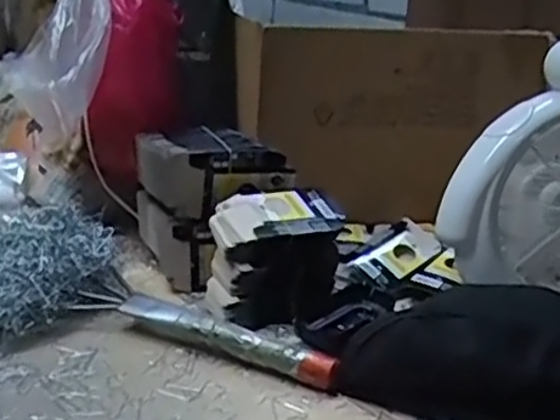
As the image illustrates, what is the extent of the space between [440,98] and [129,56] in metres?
0.366

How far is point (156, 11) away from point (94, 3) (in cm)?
7.1

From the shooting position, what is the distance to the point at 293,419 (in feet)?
1.855

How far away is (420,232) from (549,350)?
31.2 centimetres

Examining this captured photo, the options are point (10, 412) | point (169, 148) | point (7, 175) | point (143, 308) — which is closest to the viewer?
point (10, 412)

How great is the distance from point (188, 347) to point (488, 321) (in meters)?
0.265

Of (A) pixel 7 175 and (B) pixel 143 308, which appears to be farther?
(A) pixel 7 175

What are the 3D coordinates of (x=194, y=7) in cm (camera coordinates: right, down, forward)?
(-9.5, -22.5, 81.9)

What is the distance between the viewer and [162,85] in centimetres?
81.8

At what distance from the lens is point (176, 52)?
816 mm

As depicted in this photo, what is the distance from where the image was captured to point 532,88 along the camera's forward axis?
91.7 centimetres

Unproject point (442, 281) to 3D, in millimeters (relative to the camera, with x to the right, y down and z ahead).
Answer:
(164, 72, 749)

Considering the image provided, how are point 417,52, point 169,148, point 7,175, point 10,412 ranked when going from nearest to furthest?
point 10,412 < point 169,148 < point 417,52 < point 7,175

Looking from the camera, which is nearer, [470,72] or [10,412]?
[10,412]

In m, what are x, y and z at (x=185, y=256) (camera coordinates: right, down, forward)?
(-0.097, 0.048, 0.749)

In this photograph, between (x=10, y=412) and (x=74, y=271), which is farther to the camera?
(x=74, y=271)

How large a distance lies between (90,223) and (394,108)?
39.0 cm

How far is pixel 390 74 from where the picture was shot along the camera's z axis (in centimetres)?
84.8

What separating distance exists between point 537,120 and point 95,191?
50.2 cm

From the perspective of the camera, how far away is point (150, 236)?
82.1 centimetres

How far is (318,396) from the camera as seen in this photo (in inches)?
23.29

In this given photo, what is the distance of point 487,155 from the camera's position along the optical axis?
0.707 meters

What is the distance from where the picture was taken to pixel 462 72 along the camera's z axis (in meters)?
0.861
